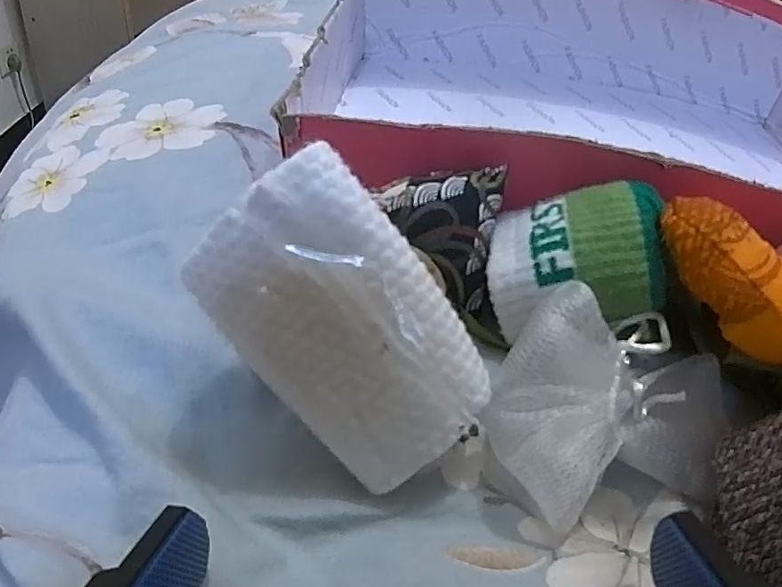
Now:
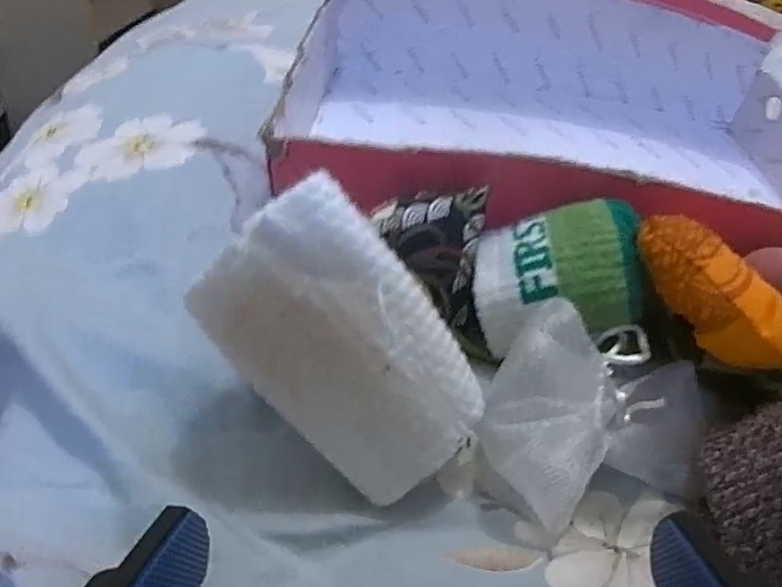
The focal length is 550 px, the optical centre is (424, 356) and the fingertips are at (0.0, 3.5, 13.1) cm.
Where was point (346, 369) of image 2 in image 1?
[344, 349]
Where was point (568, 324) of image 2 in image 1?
[583, 308]
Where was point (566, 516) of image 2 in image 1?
[574, 514]
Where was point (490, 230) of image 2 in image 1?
[508, 211]
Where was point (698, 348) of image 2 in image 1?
[723, 340]
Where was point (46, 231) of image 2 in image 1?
[63, 210]
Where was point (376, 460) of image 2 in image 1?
[374, 446]
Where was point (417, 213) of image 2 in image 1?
[430, 191]
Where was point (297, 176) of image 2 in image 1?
[299, 148]
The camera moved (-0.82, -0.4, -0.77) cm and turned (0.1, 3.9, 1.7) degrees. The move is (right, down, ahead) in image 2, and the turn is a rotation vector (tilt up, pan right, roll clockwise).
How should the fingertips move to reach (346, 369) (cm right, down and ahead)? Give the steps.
Same point in image 1: (344, 349)
Lens distortion: small
With the camera's turn undone = (344, 349) rotated by (-0.1, -3.9, -1.7) degrees = (305, 353)
Disparity in x = 305 - 346 = -41 px
Pixels from centre = 305 - 424 = -119 px
Depth = (focal length * move right - pixels from centre * move ahead) / disparity = (550 * (-0.82) - (-119) * (-0.77)) / (-41) = (-451 - 91.63) / (-41) = -542.63 / (-41) = 13.2 cm
Right of the camera = (x - centre x) * depth / focal length = (346 - 424) * 13.2 / 550 = -1.9 cm
Down from the camera = (y - centre y) * depth / focal length = (369 - 356) * 13.2 / 550 = 0.3 cm
Offset = (right, down, depth) - fingertips = (-1.9, 0.3, 13.2) - (0.0, 3.5, 13.1) = (-1.9, -3.2, 0.1) cm
Between the fingers? no
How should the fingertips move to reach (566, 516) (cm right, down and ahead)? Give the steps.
Same point in image 1: (574, 514)
Lens distortion: small
With the camera's turn undone = (574, 514) rotated by (-0.1, -3.9, -1.7) degrees = (539, 509)
Disparity in x = 539 - 566 = -27 px
Pixels from centre = 539 - 424 = 115 px
Depth = (focal length * move right - pixels from centre * move ahead) / disparity = (550 * (-0.82) - 115 * (-0.77)) / (-27) = (-451 - (-88.55)) / (-27) = -362.45 / (-27) = 13.4 cm
Right of the camera ≈ 3.7 cm
Down from the camera ≈ 4.1 cm
Offset = (right, down, depth) - fingertips = (3.7, 4.1, 13.4) - (0.0, 3.5, 13.1) = (3.7, 0.6, 0.3) cm
Between the fingers? maybe
